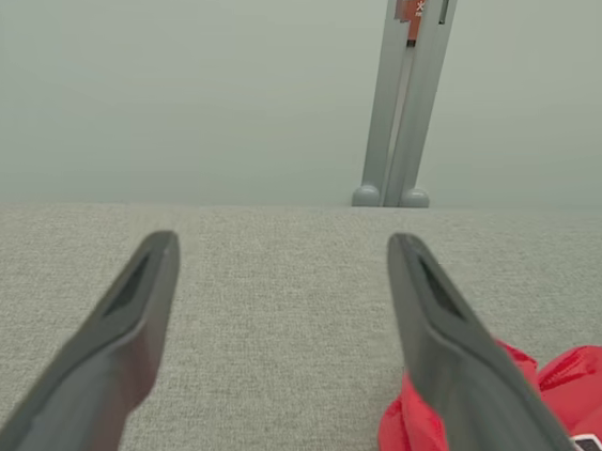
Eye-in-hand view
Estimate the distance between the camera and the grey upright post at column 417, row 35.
Roughly 644 mm.
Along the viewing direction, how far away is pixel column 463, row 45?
Roughly 651 mm.
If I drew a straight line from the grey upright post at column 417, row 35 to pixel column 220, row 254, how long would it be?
Roughly 433 mm.
